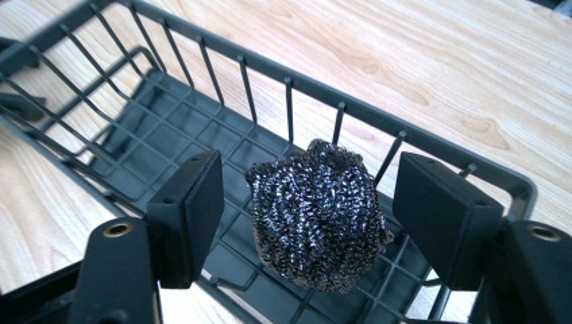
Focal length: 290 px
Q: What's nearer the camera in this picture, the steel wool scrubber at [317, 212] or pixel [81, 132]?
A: steel wool scrubber at [317, 212]
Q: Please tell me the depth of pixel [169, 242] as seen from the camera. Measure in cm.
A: 7.0
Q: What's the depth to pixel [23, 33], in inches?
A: 12.3
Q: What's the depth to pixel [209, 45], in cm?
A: 15.1
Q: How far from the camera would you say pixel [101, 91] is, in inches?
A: 10.6
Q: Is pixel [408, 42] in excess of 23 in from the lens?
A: Nope
